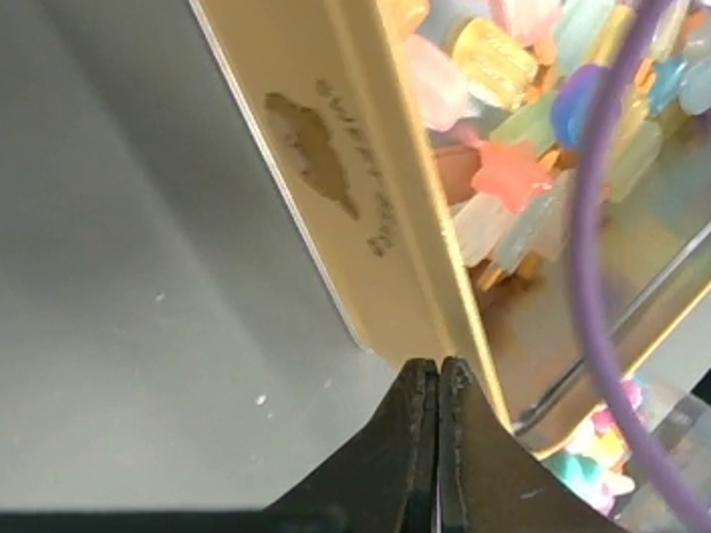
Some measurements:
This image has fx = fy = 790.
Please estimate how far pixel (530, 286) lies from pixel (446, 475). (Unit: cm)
13.1 cm

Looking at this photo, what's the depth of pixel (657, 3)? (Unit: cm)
16.2 cm

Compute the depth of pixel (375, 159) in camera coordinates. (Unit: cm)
12.8 cm

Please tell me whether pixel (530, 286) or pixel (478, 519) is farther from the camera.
pixel (530, 286)

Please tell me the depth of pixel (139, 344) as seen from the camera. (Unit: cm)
17.0 cm

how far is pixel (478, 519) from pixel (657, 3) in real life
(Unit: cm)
13.1 cm

